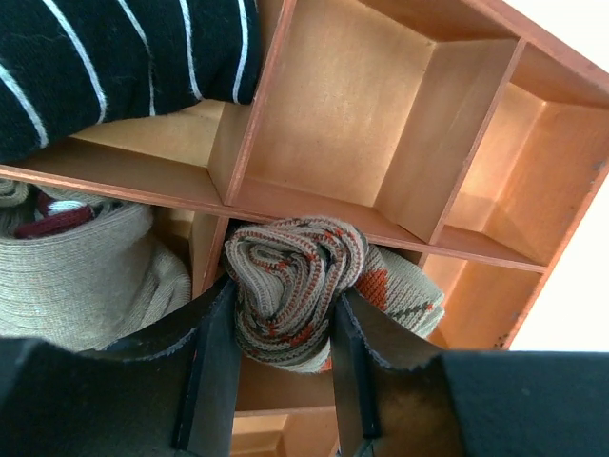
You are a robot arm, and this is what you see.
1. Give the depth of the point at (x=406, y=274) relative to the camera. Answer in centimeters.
13.7 cm
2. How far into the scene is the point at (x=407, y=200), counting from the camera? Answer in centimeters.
16.4 cm
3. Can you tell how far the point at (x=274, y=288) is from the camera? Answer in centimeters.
11.6 cm
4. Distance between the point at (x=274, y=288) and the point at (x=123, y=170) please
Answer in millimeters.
59 mm
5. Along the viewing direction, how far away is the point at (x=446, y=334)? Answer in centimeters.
23.4 cm
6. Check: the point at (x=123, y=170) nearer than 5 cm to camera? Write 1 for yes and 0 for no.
0
